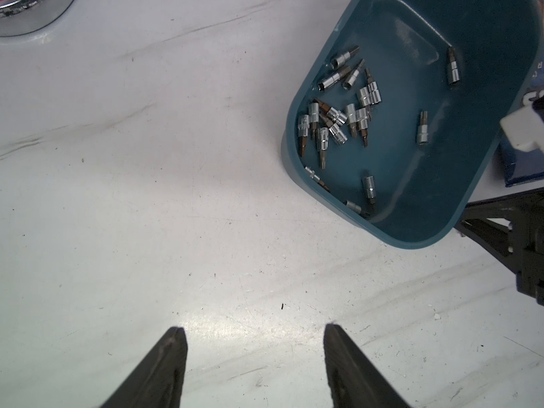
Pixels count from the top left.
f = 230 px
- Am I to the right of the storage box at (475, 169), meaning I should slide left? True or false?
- false
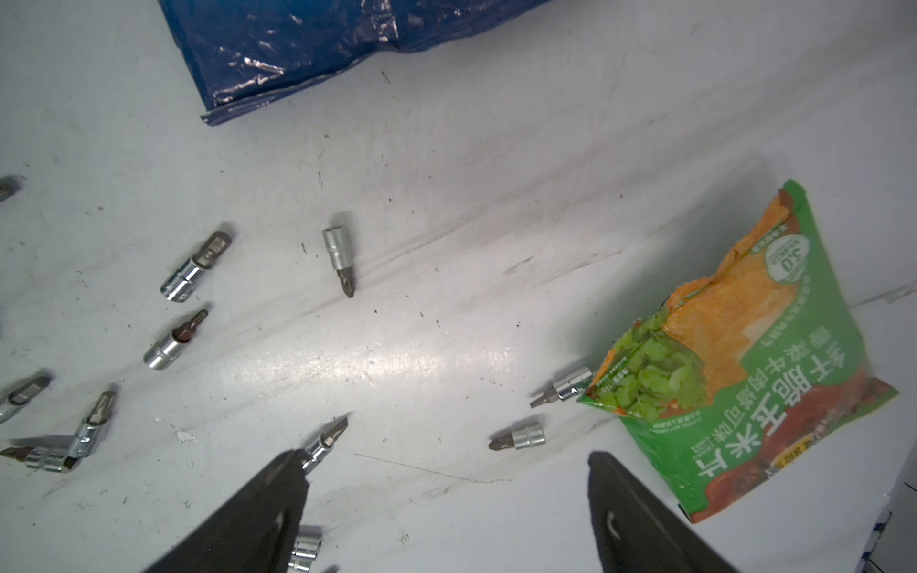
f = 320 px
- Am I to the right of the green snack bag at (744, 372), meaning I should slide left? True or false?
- false
